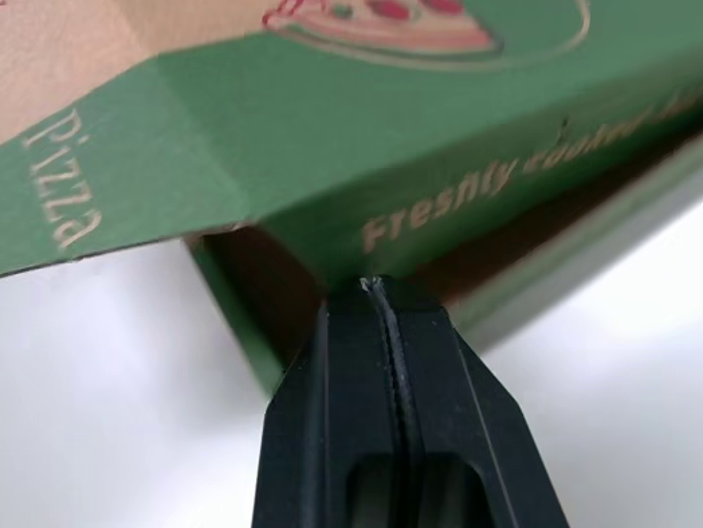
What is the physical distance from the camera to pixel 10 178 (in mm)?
78

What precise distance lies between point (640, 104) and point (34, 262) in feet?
0.412

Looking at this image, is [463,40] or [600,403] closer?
[463,40]

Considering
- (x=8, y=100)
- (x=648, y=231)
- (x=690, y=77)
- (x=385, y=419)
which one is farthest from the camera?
(x=648, y=231)

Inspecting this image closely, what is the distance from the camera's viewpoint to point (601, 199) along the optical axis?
138 millimetres

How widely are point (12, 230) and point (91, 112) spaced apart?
0.024m

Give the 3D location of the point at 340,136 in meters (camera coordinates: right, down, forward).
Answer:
(-0.002, -0.019, 0.079)

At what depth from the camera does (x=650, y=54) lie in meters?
0.115

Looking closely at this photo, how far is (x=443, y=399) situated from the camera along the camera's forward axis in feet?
0.214

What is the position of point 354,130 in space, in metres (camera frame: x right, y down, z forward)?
(0.000, -0.021, 0.080)

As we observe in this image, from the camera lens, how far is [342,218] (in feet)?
0.266

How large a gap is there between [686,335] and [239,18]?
14.9 cm

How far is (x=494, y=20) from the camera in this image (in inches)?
4.31

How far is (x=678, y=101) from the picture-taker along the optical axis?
13.1 centimetres

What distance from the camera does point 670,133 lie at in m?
0.143

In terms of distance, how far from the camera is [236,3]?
0.327 ft

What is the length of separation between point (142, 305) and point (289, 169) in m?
0.129

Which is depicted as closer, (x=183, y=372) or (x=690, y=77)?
(x=690, y=77)

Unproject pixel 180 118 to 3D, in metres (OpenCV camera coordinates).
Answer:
(-0.026, -0.022, 0.079)

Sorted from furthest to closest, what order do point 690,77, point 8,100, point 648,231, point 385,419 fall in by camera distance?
point 648,231 → point 690,77 → point 8,100 → point 385,419

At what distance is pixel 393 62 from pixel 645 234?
11.6 centimetres

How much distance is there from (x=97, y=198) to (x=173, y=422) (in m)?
0.108

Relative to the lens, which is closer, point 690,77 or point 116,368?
point 690,77
